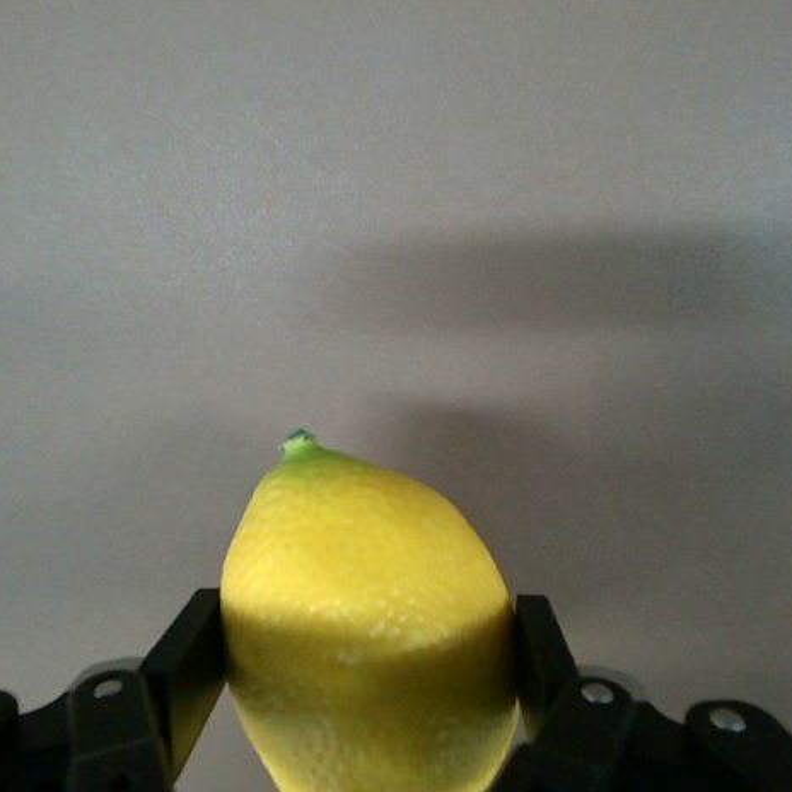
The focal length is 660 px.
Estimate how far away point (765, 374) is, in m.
0.222
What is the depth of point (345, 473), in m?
0.149
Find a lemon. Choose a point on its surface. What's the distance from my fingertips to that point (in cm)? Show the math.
Where the fingertips would meet: pixel (371, 639), depth ≈ 16.4 cm
Lemon: pixel (367, 613), depth ≈ 12.7 cm
Forward = object depth - fingertip depth = 12.7 - 16.4 = -3.7 cm
Right of the fingertips ≈ 0.2 cm
Down from the fingertips ≈ -1.9 cm
Total distance = √(forward² + right² + down²) = √((-3.7)² + 0.2² + (-1.9)²) = 4.2 cm
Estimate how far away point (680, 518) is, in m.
0.233
